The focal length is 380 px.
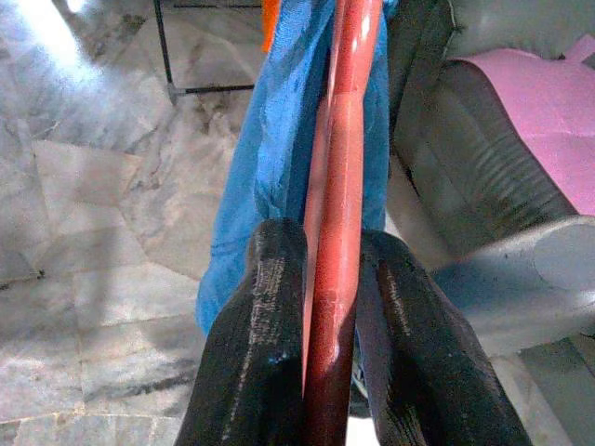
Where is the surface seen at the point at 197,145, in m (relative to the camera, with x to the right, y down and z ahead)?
(-0.326, -0.236, 1.186)

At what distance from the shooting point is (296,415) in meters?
0.061

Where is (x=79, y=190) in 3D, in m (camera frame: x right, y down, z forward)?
(-0.601, -0.081, 1.020)

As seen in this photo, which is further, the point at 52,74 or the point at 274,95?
the point at 52,74

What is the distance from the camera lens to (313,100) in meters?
0.129

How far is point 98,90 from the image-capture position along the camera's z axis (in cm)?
129.8

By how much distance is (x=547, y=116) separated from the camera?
2.618 ft

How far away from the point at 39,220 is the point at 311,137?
105.6 centimetres

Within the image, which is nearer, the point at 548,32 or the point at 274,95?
the point at 274,95

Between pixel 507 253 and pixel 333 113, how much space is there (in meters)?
0.252

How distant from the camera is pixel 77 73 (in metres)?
1.340

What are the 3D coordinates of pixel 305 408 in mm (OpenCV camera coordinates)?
(1, 34, 68)

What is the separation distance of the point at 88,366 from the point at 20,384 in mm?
117

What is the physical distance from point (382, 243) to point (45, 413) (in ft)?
2.862

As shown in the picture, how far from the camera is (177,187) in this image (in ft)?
3.513

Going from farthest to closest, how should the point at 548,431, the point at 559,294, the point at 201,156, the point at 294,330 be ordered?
1. the point at 201,156
2. the point at 548,431
3. the point at 559,294
4. the point at 294,330

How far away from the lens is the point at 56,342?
78.3 centimetres

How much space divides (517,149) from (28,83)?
4.877ft

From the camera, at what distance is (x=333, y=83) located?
11.6 centimetres

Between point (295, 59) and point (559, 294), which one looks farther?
point (559, 294)

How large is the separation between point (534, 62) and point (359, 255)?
102.6 cm

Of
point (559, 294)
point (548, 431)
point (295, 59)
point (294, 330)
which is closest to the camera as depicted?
point (294, 330)

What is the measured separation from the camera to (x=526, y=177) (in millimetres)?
755
